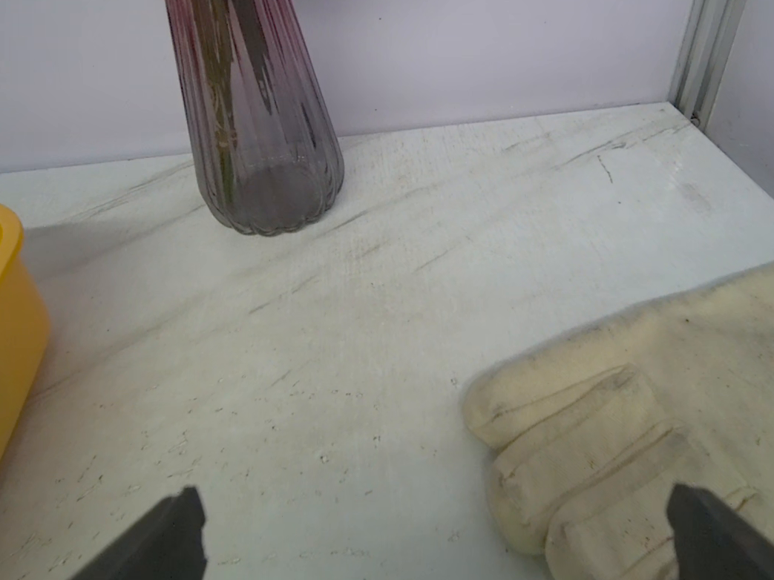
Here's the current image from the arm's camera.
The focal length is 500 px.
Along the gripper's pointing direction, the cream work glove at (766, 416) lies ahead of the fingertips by 116mm.
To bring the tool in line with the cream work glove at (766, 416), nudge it right.
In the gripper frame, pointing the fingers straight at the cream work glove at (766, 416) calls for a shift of 159mm to the right and 91mm down.
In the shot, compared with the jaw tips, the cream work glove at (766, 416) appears higher.
